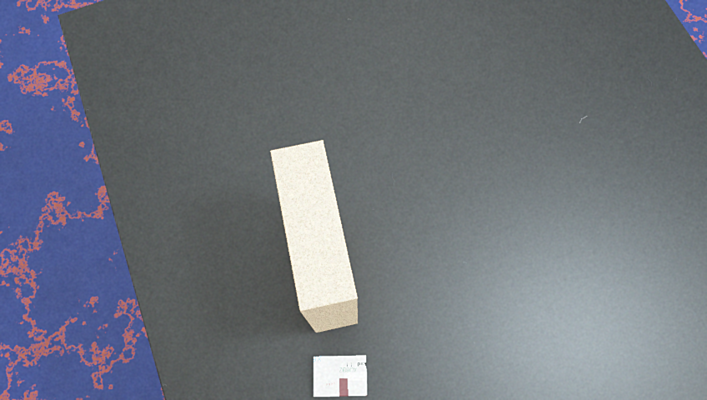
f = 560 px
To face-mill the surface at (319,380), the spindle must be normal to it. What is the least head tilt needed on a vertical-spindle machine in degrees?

0°.

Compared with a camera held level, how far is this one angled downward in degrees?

71°.

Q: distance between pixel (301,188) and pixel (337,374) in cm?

22.6 cm.

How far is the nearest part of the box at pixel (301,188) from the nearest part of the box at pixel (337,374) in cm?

2.5 cm.

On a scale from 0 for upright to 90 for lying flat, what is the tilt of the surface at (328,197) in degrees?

90°.

